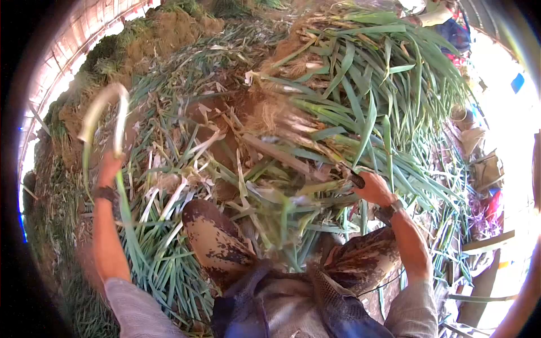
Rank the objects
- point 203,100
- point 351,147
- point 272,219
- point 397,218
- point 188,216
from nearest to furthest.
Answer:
point 397,218
point 188,216
point 351,147
point 272,219
point 203,100

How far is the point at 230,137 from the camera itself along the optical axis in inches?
41.15

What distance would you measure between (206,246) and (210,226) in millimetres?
58

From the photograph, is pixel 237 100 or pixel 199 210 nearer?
pixel 199 210

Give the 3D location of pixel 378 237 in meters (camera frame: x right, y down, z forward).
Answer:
(0.282, 0.194, 0.428)

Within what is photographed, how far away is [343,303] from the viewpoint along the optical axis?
0.818ft

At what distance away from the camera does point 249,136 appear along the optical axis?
28.14 inches

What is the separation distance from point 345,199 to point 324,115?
13.51 inches

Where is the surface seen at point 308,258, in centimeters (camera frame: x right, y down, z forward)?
(12.9, 43.4, 78.6)

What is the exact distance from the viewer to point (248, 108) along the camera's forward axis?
3.717ft

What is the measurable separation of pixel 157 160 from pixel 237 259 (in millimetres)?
816

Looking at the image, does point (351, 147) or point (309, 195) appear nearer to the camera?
point (351, 147)

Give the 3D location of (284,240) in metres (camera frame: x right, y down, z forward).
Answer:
(0.011, 0.344, 0.817)

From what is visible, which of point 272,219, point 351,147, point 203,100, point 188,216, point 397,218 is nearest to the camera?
point 397,218

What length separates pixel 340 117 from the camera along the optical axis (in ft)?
2.042

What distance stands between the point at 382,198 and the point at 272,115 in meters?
0.497

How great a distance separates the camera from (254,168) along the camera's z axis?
3.139ft

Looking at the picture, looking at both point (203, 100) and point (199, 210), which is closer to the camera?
point (199, 210)

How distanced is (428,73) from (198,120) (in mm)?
1368

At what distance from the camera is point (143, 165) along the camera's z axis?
3.029 ft

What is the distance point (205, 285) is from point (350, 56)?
1.213m

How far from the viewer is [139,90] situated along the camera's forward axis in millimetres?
1179

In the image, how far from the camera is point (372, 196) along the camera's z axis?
42.1 centimetres
